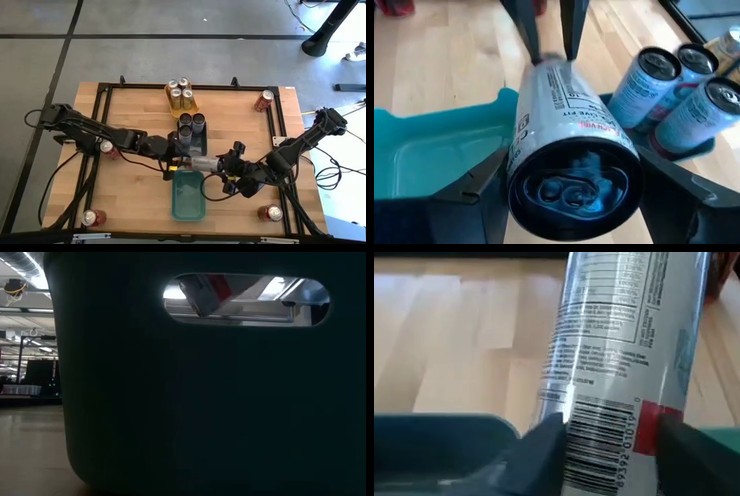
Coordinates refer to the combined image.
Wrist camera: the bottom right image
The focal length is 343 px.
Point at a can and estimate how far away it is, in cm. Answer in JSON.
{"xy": [632, 335], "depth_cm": 10.6}
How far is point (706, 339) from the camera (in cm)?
42.8
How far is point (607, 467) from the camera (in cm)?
10.1
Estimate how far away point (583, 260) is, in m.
0.120
